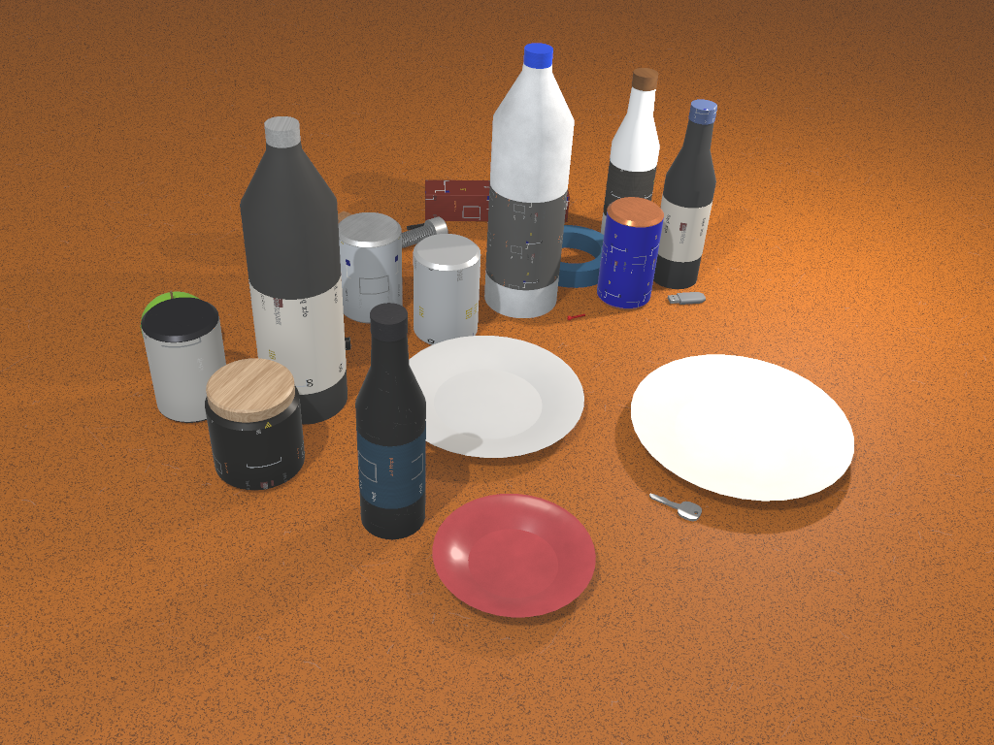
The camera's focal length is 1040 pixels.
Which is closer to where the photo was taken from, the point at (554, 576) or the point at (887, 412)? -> The point at (554, 576)
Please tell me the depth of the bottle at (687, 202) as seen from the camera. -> 1.219 meters
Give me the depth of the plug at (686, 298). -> 1.267 meters
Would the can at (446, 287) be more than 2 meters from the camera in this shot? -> No
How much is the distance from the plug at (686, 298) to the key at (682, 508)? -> 0.358 meters
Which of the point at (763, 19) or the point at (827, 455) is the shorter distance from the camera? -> The point at (827, 455)
